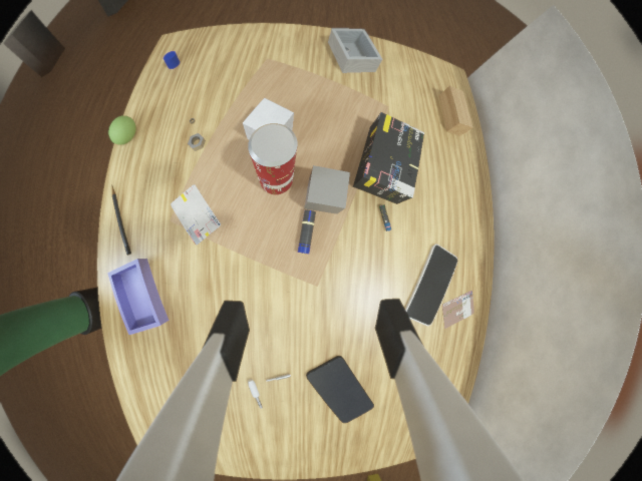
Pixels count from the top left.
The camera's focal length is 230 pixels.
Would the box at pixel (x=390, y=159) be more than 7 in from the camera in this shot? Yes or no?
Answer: Yes
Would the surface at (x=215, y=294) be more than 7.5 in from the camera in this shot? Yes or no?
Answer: Yes
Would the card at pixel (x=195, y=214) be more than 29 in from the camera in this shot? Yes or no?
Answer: No
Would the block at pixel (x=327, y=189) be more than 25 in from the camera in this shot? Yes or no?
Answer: No
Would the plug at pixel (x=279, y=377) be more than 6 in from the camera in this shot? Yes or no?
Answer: Yes
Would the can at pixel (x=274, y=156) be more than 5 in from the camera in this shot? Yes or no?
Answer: Yes
